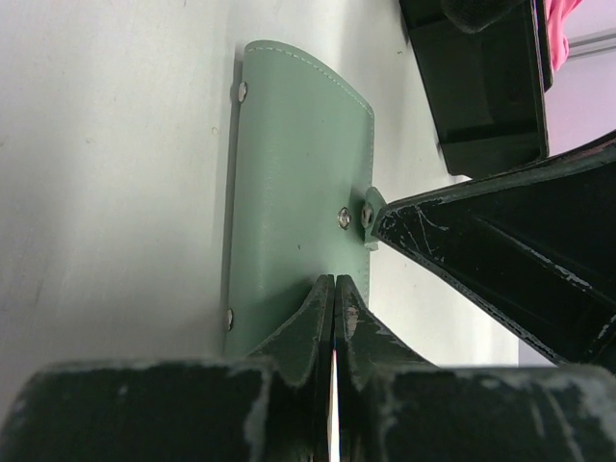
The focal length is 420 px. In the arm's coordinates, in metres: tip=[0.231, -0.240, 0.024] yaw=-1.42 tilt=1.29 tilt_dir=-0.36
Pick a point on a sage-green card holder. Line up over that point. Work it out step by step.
Sage-green card holder: at (304, 164)
Where the gripper would land: (335, 284)
Offset right in the picture ≈ -0.014 m
Offset up in the picture ≈ 0.041 m
Picture right, in the arm's axes = (cos(yaw), sin(yaw)) = (cos(-1.42), sin(-1.42)) = (0.150, -0.989)
Picture up, in the arm's axes = (-sin(yaw), cos(yaw)) = (0.989, 0.150)
Move = offset right · picture right + offset up · picture up = -0.014 · (0.150, -0.989) + 0.041 · (0.989, 0.150) = (0.038, 0.020) m
Target = tip + move = (0.231, -0.240) + (0.038, 0.020) = (0.269, -0.220) m
Distance to move = √(0.038² + 0.020²) = 0.043 m
Lined up before the move (within 0.02 m)? 0.043 ≥ 0.02, so no
